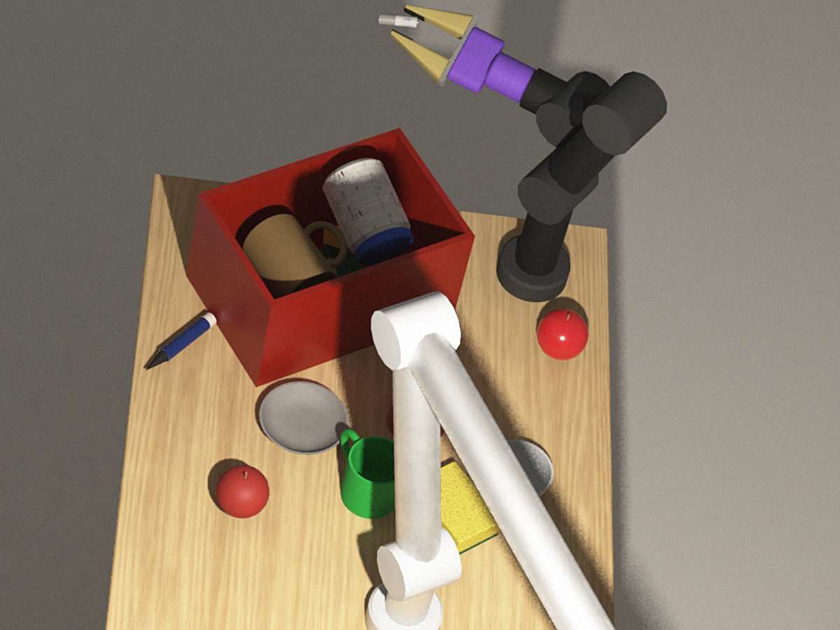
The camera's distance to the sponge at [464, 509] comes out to 3.76 m.
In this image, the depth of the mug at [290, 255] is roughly 3.84 m.
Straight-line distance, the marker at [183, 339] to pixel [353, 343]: 0.22 m.
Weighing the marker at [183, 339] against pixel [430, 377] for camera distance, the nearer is pixel [430, 377].
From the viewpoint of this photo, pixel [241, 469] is 3.72 m away.
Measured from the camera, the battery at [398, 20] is 3.92 m away.
